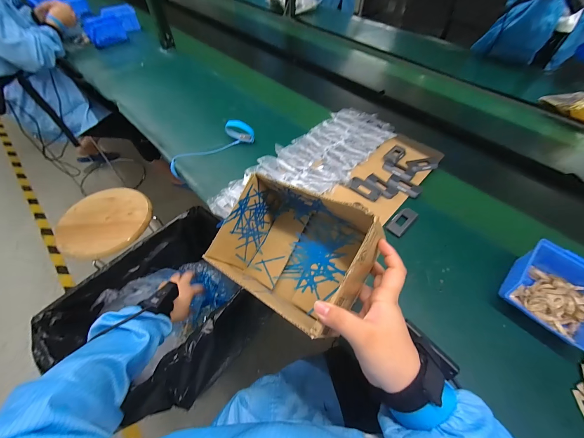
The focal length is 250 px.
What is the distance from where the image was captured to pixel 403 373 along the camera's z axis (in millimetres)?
227

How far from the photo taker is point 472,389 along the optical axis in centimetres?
36.6

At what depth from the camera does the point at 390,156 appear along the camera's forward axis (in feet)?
1.983

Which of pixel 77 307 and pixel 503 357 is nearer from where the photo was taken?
pixel 503 357

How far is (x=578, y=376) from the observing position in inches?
13.93

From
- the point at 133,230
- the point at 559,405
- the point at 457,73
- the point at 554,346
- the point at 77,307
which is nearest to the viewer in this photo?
the point at 559,405

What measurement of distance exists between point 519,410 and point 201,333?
535 millimetres

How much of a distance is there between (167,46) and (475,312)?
1267 mm

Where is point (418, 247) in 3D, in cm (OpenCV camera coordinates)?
(24.6, 5.5, 47.8)

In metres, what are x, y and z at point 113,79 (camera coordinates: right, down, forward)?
(-0.623, -0.487, 0.861)

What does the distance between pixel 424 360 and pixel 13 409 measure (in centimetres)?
41.9

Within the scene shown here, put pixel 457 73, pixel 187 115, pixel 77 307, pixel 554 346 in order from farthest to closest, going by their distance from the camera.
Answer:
pixel 457 73 > pixel 187 115 > pixel 77 307 > pixel 554 346

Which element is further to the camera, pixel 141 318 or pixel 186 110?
pixel 186 110

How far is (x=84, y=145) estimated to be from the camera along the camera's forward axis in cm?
141.4

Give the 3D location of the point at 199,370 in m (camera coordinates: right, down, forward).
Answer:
(-0.195, 0.320, 0.523)

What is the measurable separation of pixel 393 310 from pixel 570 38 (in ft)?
4.672

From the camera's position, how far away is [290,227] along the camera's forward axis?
19.09 inches

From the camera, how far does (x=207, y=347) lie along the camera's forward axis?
0.523 meters

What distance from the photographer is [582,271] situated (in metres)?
0.401

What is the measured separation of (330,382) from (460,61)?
155.5 centimetres

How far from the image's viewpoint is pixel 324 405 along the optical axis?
16.06 inches

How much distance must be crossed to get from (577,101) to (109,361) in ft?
4.398
